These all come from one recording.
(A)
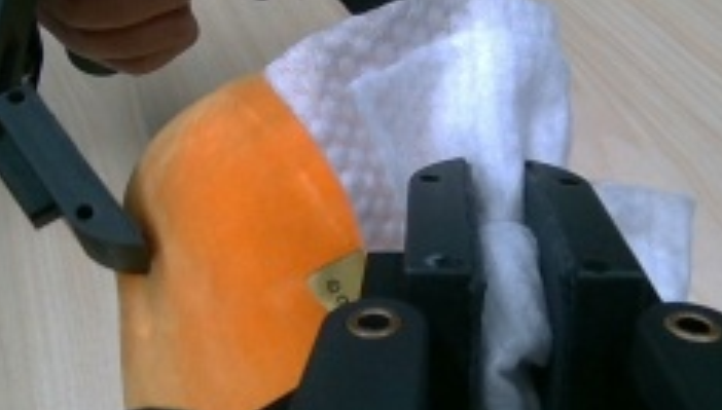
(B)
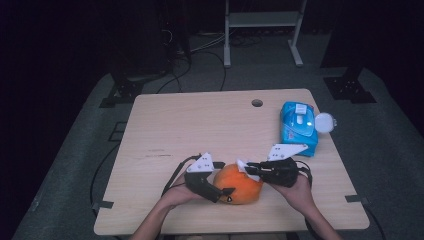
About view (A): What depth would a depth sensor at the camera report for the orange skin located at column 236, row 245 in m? Roughly 0.112 m from the viewpoint.
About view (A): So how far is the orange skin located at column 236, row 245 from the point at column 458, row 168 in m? 0.039 m or so.
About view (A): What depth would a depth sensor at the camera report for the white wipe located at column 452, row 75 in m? It's 0.125 m away.
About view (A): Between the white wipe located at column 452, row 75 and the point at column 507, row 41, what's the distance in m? Roughly 0.013 m.
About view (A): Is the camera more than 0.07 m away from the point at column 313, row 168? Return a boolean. True
